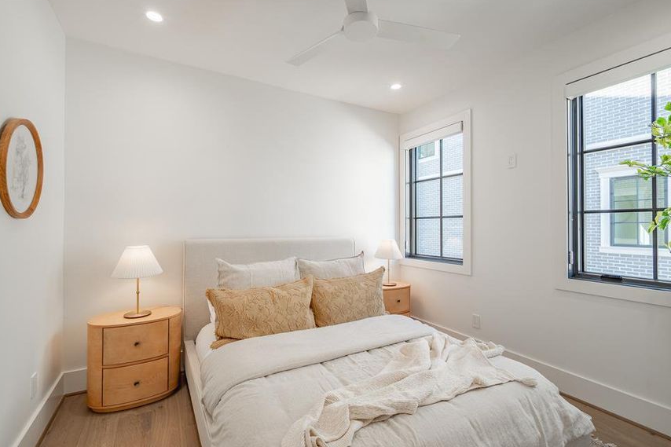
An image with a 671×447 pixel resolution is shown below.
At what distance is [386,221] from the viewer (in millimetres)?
4044

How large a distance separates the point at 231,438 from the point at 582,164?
2880mm

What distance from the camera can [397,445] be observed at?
1150 millimetres

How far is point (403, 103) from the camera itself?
12.3 feet

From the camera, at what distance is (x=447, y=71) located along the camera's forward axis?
298 cm

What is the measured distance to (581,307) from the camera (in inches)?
93.3

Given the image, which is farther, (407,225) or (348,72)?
(407,225)

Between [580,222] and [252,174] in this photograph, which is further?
[252,174]

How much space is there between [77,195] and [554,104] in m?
3.73

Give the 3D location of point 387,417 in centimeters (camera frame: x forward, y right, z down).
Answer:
(126, 20, 76)

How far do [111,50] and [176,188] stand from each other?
117cm

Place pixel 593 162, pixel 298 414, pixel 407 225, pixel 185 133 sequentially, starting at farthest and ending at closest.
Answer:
pixel 407 225 → pixel 185 133 → pixel 593 162 → pixel 298 414

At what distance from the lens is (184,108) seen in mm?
2845

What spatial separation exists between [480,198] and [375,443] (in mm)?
2548

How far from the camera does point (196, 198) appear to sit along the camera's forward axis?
114 inches

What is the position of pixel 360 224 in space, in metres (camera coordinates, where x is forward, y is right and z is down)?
(3.83, 0.29, 0.01)

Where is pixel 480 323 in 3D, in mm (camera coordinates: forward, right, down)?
(3085, 1376, 948)

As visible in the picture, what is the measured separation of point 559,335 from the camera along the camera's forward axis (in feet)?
8.15

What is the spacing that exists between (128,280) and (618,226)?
3712 millimetres

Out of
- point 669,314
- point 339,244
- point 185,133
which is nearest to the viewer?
point 669,314

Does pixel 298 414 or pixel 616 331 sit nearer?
pixel 298 414

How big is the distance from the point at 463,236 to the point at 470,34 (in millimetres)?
1779

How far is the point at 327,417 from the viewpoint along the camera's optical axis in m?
1.25
